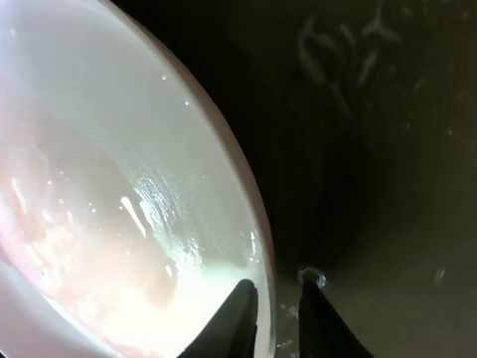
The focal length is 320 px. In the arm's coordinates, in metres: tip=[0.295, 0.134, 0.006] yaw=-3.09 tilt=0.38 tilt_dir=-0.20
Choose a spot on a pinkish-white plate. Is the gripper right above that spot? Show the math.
Pinkish-white plate: at (80, 179)
Where the gripper would land: (290, 269)
Gap right in the picture: about -0.089 m
Gap up in the picture: about 0.020 m
Picture right, in the arm's axes = (cos(yaw), sin(yaw)) = (cos(-3.09), sin(-3.09)) = (-0.999, -0.052)
Picture up, in the arm's axes = (-sin(yaw), cos(yaw)) = (0.052, -0.999)
Move = gap right * picture right + gap up * picture up = -0.089 * (-0.999, -0.052) + 0.020 * (0.052, -0.999) = (0.090, -0.015) m
Target = tip + move = (0.295, 0.134) + (0.090, -0.015) = (0.385, 0.119) m
Distance to move = sqrt(0.090^2 + (-0.015)^2) = 0.091 m
Lined up (within 0.02 m)? 0.091 >= 0.02, so no
